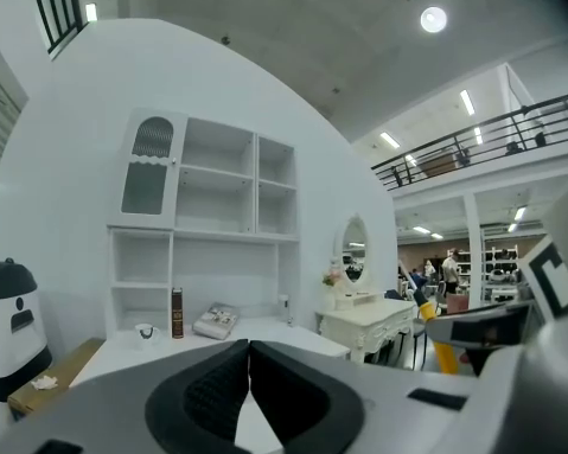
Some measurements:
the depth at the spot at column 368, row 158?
6.25m.
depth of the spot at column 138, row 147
0.66m.
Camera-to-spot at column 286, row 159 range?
1.27m.
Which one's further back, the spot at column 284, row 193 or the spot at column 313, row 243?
The spot at column 313, row 243.
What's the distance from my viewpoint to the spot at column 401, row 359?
1.65m.
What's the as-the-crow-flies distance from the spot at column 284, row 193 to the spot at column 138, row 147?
0.89m.
